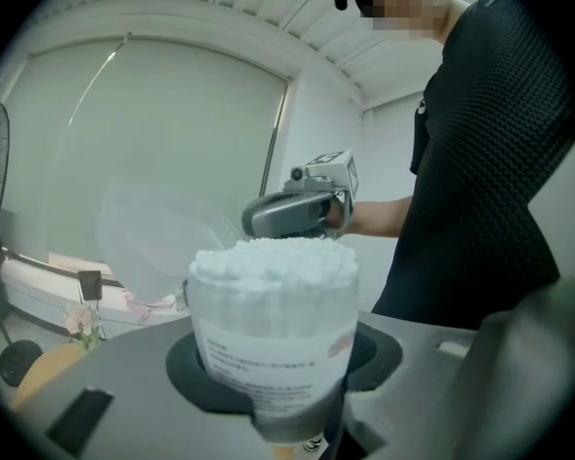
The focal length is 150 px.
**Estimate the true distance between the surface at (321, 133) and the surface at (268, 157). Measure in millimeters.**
534

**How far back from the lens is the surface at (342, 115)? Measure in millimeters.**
1327

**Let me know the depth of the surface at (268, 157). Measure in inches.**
48.4

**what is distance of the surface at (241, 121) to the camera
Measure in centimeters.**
104.6

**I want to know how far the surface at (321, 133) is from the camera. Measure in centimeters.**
119.9

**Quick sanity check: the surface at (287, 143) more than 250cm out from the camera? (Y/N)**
N

